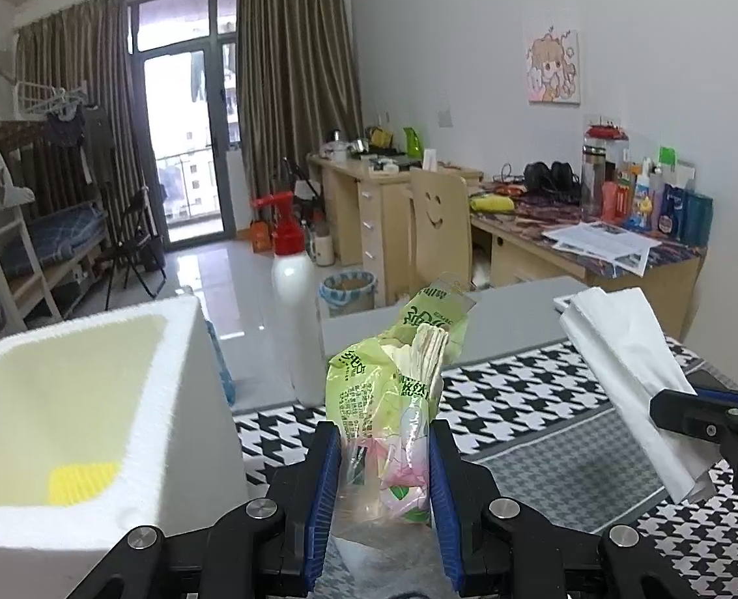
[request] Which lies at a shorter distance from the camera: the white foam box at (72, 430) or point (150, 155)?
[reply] the white foam box at (72, 430)
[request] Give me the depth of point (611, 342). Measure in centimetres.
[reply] 17.4 cm
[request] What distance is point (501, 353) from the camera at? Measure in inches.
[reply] 17.6 in
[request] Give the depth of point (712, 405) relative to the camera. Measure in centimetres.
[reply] 11.7 cm
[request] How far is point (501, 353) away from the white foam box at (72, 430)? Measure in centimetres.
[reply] 43.6 cm
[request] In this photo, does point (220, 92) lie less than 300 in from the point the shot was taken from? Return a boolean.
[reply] true
